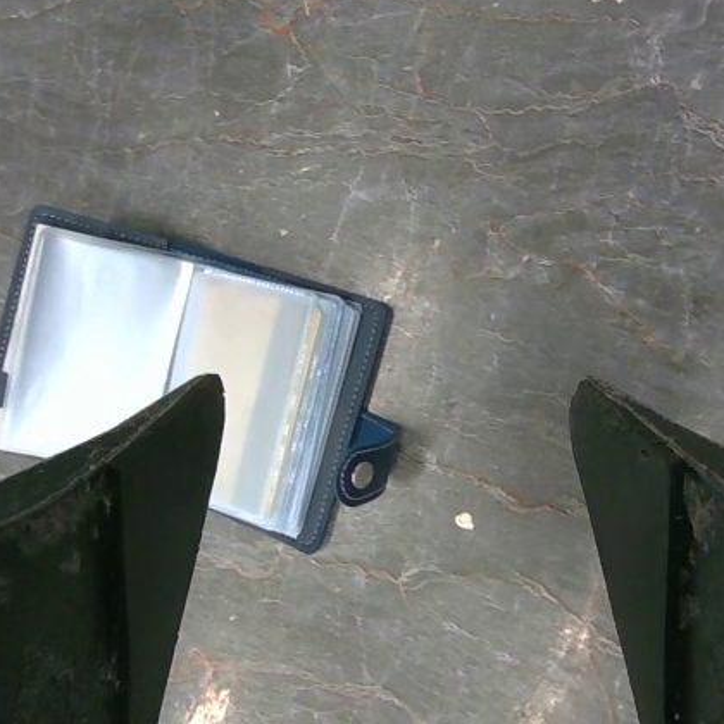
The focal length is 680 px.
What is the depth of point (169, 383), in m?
0.279
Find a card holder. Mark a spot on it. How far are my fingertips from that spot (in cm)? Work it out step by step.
Where the fingertips would meet: at (394, 392), depth ~ 14.9 cm
Card holder: at (118, 311), depth ~ 27.3 cm
Forward = object depth - fingertip depth = 27.3 - 14.9 = 12.4 cm
Right of the fingertips ~ -11.4 cm
Down from the fingertips ~ -1.8 cm
Total distance = sqrt(forward**2 + right**2 + down**2) = sqrt(12.4**2 + (-11.4)**2 + (-1.8)**2) = 16.9 cm
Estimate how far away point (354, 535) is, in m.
0.268
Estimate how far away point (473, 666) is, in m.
0.252
